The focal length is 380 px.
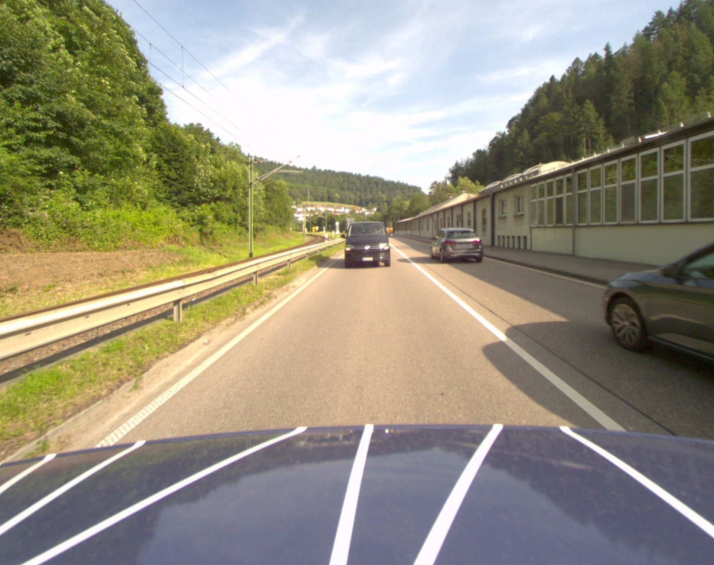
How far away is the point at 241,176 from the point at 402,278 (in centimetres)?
3894

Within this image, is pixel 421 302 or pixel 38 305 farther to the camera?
pixel 38 305

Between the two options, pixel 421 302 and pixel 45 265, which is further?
pixel 45 265

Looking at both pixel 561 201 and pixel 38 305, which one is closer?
pixel 38 305

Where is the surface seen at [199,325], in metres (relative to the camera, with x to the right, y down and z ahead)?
(-2.59, 0.68, 6.55)

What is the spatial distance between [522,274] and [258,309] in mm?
8481

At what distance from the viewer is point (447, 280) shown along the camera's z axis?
457 inches

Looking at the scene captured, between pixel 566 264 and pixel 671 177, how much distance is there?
415cm

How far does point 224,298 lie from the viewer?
8.72 m

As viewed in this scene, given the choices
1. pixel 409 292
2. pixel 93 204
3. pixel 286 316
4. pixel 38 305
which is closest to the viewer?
pixel 286 316

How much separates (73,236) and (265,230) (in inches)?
1459

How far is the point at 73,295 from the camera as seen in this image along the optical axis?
536 inches

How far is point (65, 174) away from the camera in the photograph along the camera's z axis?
2109cm

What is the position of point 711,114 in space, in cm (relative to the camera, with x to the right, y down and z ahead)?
(982, -460, 967)

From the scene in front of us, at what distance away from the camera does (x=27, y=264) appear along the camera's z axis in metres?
14.4

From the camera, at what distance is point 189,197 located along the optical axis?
141 feet

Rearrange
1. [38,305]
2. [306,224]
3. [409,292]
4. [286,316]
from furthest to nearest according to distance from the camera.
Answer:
1. [306,224]
2. [38,305]
3. [409,292]
4. [286,316]

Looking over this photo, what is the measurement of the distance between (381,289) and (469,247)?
525 centimetres

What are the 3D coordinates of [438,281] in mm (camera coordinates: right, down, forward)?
(2482, -52, 11487)

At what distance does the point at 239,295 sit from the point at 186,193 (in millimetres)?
38615

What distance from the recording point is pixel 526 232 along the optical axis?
22232 millimetres

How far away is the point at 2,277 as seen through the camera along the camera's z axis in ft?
41.8

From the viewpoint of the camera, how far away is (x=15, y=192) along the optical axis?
1538 cm
